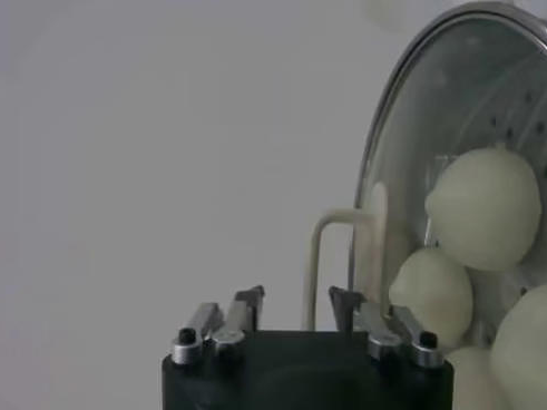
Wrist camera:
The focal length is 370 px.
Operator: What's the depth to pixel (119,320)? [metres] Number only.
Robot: 0.535
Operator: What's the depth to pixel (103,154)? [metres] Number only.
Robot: 0.529
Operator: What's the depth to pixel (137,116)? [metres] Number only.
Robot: 0.530
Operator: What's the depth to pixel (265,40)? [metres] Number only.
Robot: 0.533
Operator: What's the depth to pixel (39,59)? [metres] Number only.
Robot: 0.523
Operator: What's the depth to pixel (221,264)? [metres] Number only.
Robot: 0.538
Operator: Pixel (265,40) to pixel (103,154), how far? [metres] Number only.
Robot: 0.286
